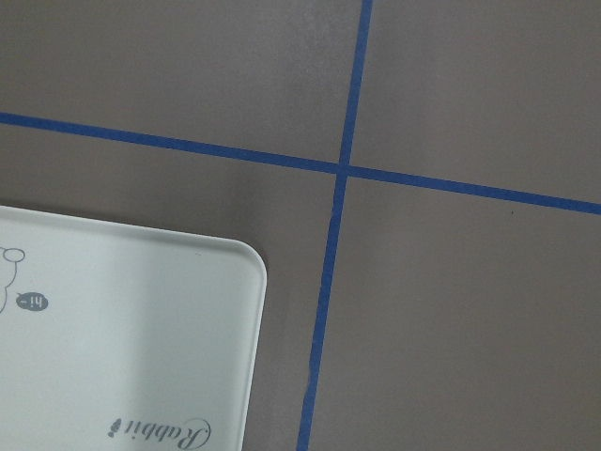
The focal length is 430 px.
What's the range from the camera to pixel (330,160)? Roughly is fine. Roughly 16 in from the viewpoint.
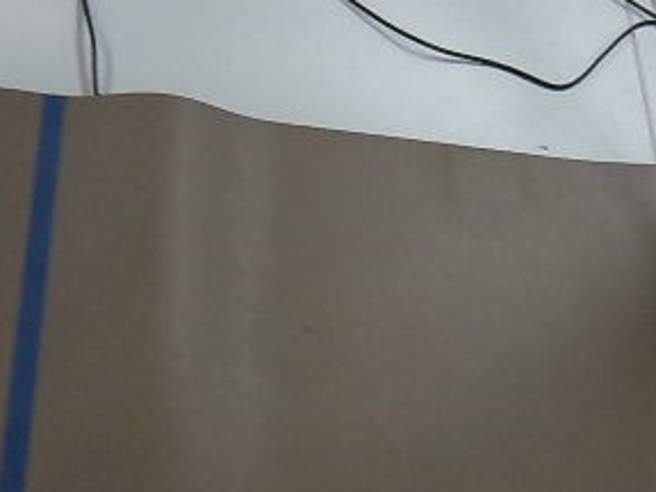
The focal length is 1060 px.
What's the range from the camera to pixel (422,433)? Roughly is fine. Roughly 19 in from the viewpoint.
